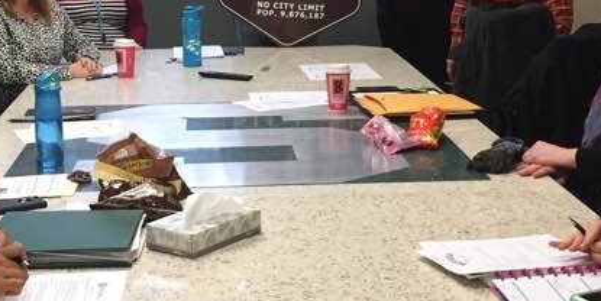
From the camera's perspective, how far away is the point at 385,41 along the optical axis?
4588 mm

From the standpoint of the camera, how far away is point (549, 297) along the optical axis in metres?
1.56

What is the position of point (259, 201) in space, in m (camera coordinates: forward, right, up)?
(2.07, -0.08, -0.10)

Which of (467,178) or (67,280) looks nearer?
(67,280)

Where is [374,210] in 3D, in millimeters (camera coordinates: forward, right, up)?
(2004, 139, -113)

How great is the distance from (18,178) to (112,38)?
204 centimetres

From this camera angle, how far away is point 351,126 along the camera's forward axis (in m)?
2.74

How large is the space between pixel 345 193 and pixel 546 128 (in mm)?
974

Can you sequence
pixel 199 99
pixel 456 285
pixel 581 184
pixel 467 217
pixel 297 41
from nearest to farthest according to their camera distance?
1. pixel 456 285
2. pixel 467 217
3. pixel 581 184
4. pixel 199 99
5. pixel 297 41

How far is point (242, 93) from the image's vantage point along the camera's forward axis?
3211 millimetres

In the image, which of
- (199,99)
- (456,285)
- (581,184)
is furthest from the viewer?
(199,99)

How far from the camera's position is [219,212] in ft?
6.04

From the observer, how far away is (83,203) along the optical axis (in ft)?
6.74

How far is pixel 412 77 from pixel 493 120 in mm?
410

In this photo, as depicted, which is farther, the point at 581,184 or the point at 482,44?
the point at 482,44

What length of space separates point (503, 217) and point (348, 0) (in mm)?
2161

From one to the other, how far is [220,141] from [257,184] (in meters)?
0.42

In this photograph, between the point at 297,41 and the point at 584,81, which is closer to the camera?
the point at 584,81

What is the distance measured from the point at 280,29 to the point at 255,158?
170 centimetres

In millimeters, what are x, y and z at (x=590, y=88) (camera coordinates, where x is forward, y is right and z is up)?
(2901, 795, 170)

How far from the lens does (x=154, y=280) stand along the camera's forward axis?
1.65 meters

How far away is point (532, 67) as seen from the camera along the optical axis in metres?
2.95

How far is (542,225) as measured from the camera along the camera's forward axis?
191 cm
